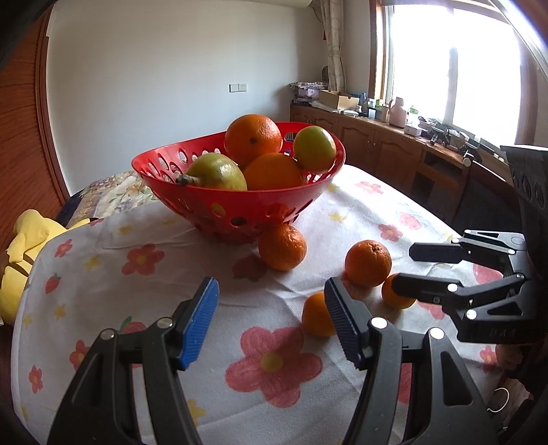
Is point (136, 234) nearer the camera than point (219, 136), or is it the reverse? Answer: point (136, 234)
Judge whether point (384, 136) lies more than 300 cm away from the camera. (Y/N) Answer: N
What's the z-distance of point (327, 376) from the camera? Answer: 11.9 cm
